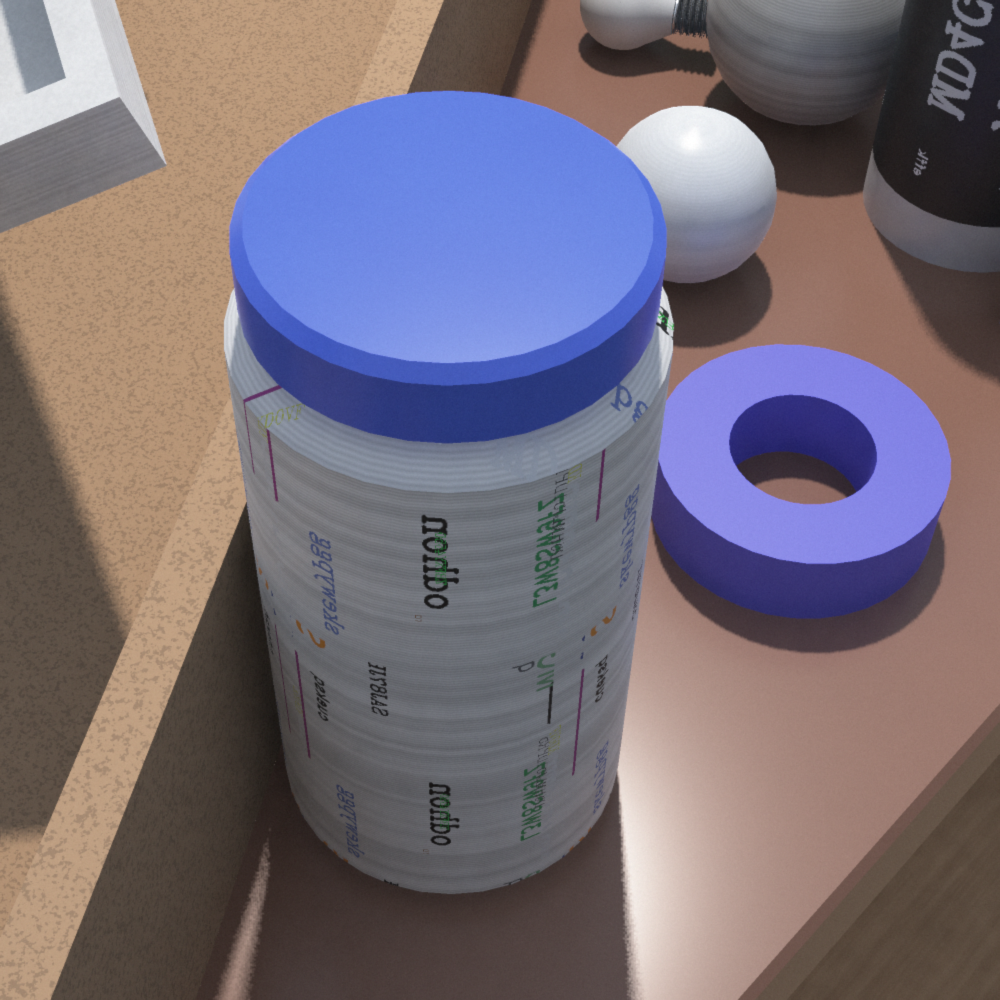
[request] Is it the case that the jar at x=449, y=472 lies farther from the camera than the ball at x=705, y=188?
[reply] No.
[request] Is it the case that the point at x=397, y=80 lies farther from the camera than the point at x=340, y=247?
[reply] Yes.
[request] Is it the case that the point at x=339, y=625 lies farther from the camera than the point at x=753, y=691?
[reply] No.
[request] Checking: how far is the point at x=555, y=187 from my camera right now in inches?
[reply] 9.5 in.
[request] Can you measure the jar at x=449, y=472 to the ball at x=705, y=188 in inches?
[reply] 7.6 in.
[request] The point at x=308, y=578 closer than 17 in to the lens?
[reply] Yes.
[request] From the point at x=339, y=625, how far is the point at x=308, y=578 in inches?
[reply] 0.4 in.
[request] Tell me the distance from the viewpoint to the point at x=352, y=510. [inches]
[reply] 9.4 in.
